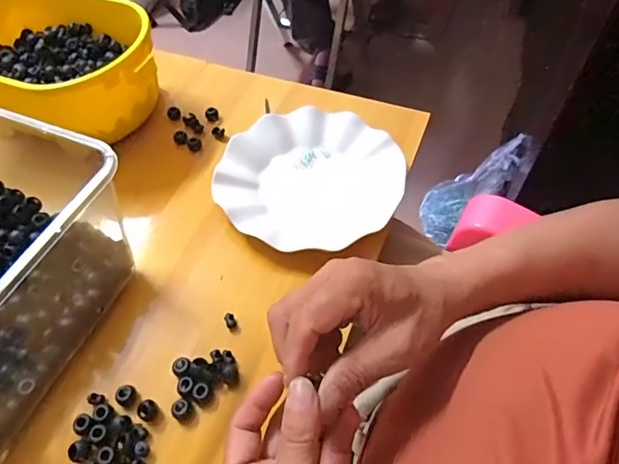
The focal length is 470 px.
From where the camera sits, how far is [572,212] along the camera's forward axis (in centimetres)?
39.4

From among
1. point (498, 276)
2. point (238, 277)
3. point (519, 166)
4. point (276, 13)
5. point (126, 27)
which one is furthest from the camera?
point (276, 13)

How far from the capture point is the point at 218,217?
0.454 metres

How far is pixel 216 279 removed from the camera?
42.8cm

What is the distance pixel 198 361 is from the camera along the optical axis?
0.378 meters

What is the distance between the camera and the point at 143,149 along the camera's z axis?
0.541 m

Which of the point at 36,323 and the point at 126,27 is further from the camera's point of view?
the point at 126,27

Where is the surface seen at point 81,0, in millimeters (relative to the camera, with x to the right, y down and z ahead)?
(-269, -274, 539)

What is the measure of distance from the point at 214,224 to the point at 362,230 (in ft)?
0.464

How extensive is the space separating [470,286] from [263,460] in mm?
175

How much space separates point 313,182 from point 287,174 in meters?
0.029

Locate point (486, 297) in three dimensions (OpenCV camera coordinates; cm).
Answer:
(12.3, 4.6, 33.8)

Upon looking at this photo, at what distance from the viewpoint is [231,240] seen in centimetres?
44.3

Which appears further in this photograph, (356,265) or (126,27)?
(126,27)

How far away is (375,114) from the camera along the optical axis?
57.1 cm

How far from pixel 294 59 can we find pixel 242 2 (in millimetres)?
309

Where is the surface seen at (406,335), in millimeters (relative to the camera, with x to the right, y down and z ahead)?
(58, 62, 290)

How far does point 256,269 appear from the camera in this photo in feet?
1.414

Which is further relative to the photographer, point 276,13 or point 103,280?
point 276,13

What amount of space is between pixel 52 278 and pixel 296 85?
1.196 ft

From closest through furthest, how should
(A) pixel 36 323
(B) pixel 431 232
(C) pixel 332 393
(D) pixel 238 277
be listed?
1. (C) pixel 332 393
2. (A) pixel 36 323
3. (D) pixel 238 277
4. (B) pixel 431 232

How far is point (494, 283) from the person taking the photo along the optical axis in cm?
33.4

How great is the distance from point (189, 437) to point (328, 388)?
0.143 metres
